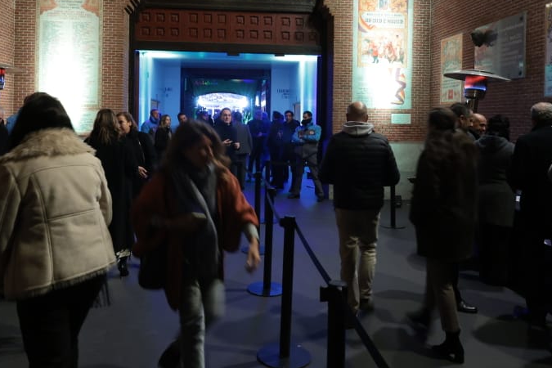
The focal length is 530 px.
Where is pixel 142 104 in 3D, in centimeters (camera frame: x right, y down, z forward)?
(-380, -232, 1493)

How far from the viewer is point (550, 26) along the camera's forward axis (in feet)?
22.4

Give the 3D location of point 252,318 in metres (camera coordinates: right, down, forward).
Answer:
(-0.20, 1.07, 4.50)

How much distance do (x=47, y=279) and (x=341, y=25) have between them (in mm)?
8918

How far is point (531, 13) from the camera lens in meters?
7.25

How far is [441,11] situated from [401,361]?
26.0 feet

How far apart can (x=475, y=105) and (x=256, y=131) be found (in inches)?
231

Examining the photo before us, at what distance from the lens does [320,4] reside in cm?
1034

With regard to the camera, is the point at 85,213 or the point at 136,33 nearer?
the point at 85,213

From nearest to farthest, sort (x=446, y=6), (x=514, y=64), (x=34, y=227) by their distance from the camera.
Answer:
(x=34, y=227), (x=514, y=64), (x=446, y=6)

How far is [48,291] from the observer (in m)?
2.30

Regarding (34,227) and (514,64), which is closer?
(34,227)

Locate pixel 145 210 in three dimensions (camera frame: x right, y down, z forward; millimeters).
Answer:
(-683, 126, 2796)

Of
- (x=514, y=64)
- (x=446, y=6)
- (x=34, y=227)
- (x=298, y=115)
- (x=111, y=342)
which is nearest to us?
(x=34, y=227)

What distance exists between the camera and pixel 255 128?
486 inches

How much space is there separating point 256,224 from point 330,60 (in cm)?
787

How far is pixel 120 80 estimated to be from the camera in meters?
9.93

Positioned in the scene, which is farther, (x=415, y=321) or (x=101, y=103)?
(x=101, y=103)

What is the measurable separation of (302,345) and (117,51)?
24.8 ft

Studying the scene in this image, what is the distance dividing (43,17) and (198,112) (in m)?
9.33

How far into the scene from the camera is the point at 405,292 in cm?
523

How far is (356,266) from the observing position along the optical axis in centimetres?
458

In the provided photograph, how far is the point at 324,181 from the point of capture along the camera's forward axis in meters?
4.49
